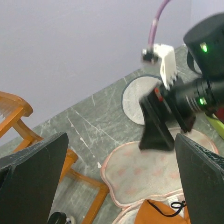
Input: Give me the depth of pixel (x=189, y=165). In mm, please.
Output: The depth is 109 millimetres.
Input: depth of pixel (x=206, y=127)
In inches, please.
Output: I'd estimate 22.6 inches.
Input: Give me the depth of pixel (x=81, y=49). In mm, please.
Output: Approximately 680 millimetres.
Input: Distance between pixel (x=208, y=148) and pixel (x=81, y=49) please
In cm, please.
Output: About 50.1 centimetres apart.
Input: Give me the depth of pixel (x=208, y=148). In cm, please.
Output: About 52.7 centimetres from the camera.
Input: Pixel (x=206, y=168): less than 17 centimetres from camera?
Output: yes
